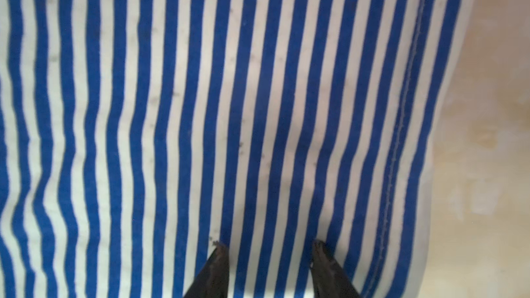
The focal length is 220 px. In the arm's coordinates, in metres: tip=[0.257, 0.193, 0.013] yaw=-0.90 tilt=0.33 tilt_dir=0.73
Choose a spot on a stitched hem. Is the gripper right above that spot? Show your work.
Stitched hem: at (402, 132)
Where the gripper would land: (267, 250)
Gap right in the image ≈ 0.056 m
Gap up in the image ≈ 0.050 m
Image right, in the arm's axes = (cos(yaw), sin(yaw)) = (cos(-0.90), sin(-0.90)) = (0.622, -0.783)
Image up, in the arm's axes = (-sin(yaw), cos(yaw)) = (0.783, 0.622)
Move = gap right · image right + gap up · image up = 0.056 · (0.622, -0.783) + 0.050 · (0.783, 0.622) = (0.074, -0.013) m
Target = tip + move = (0.257, 0.193) + (0.074, -0.013) = (0.331, 0.180) m
Length of the move = √(0.074² + (-0.013)²) = 0.075 m
Lined up (within 0.02 m)? 0.075 ≥ 0.02, so no
